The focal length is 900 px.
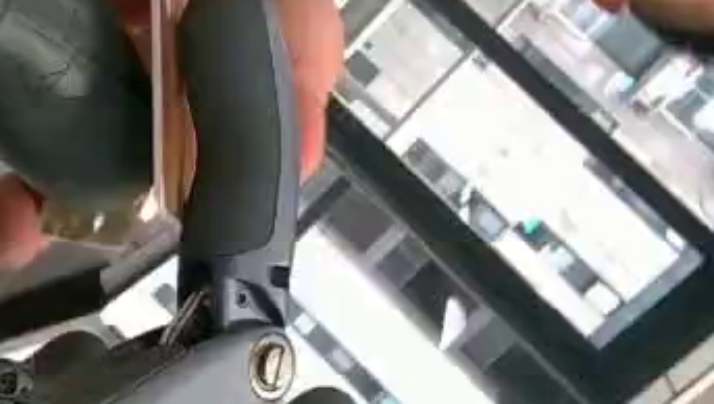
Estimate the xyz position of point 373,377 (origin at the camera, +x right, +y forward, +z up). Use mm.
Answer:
(49, 3777, -721)

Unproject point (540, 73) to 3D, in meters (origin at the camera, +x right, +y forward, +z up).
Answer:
(0.636, 3.384, 0.462)

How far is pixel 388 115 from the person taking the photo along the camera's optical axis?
3605 mm

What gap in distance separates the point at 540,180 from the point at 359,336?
3.118 feet

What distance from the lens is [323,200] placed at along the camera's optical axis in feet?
12.189

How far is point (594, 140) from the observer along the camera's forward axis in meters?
3.373

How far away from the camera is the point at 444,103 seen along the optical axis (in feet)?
11.714

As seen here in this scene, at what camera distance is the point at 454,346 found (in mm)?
3711

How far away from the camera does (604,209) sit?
3517mm

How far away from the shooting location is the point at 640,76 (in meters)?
3.327

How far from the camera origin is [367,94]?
3.613 meters

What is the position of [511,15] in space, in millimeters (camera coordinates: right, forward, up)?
(539, 3402, 680)

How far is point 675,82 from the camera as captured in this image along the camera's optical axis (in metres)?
3.308
